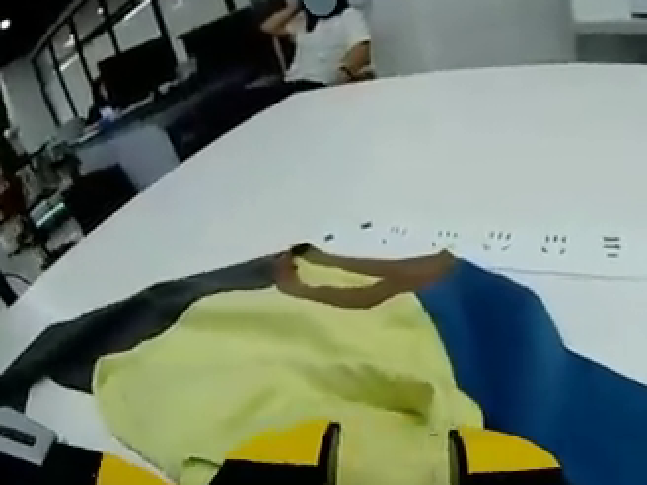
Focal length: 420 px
I need to know if pixel (269, 127) is closer than 1 m to the camera. Return a boolean.
Answer:
true
I need to know if pixel (135, 32) is closer than 2.2 m to the camera. Return a boolean.
Answer:
false
I need to know if pixel (541, 202) is closer than 0.2 m to the camera. Return a boolean.
Answer:
false
I need to know if pixel (158, 46) is closer than 1 m to the camera. Return a boolean.
Answer:
false
I need to know if pixel (561, 292) is closer than 0.4 m to the camera. Return a boolean.
Answer:
true
I need to know if pixel (411, 127) is closer than 1.2 m to the camera. Return a boolean.
Answer:
true
Where along the depth axis is pixel (576, 91), counting from the camera, in metres? Number only.
Answer:
0.510
Pixel (576, 91) and pixel (135, 32): distance, in metres? Number only.
Answer:
4.690
